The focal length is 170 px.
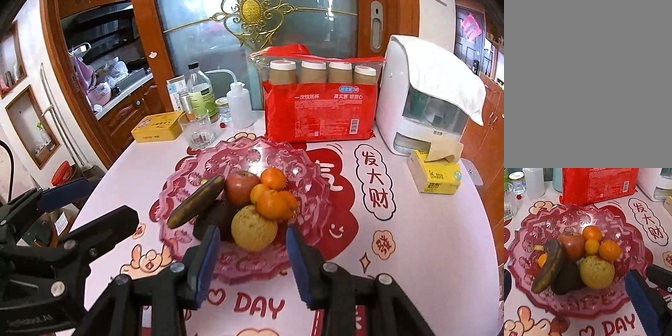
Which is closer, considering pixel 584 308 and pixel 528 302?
pixel 584 308

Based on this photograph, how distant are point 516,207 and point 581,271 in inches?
11.66

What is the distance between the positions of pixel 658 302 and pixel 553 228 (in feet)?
1.104

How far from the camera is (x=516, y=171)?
0.527m

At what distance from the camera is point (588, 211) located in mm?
401

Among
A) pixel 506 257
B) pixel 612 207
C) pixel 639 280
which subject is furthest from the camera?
pixel 612 207

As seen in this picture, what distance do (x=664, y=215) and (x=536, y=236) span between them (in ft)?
1.438

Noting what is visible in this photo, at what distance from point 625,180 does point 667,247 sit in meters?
0.255

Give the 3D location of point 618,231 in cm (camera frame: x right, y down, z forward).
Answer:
(7.4, -4.7, 38.6)

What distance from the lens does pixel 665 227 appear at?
49.3 centimetres

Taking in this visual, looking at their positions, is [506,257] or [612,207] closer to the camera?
[506,257]

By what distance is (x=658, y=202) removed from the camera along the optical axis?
22.69 inches

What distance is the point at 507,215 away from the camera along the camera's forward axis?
423mm

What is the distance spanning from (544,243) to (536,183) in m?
0.246

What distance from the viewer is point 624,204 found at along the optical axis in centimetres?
54.1

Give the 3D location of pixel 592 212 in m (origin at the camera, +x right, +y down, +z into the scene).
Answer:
(0.012, -0.097, 0.401)

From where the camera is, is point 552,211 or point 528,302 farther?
point 552,211

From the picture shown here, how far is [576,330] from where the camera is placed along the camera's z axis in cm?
28.9

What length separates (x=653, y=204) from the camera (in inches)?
22.15

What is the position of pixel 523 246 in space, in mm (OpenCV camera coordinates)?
(-134, -9, 323)

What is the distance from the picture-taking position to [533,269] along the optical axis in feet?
1.053

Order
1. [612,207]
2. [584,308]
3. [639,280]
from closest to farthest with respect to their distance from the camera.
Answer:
[639,280] → [584,308] → [612,207]

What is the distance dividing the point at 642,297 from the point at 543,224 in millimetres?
324
